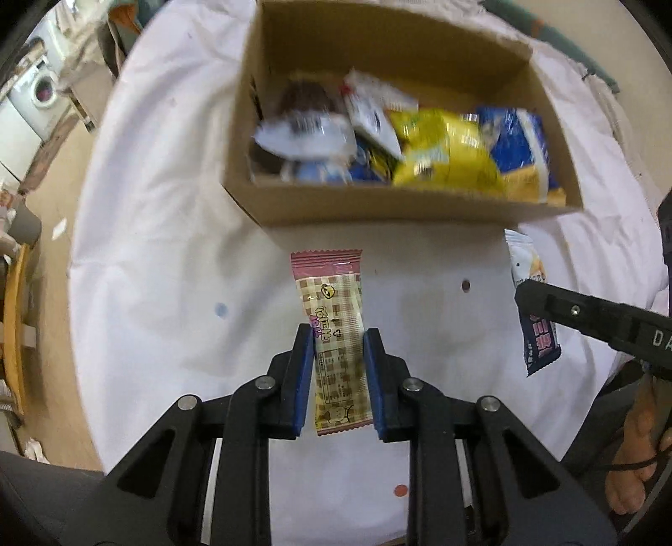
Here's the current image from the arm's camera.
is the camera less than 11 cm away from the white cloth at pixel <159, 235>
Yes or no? no
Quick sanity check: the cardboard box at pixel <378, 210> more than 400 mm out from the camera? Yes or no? no
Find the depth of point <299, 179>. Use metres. 0.163
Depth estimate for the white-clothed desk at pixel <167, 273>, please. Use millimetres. 180
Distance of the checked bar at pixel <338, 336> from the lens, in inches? 4.8
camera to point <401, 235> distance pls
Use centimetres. 21.0
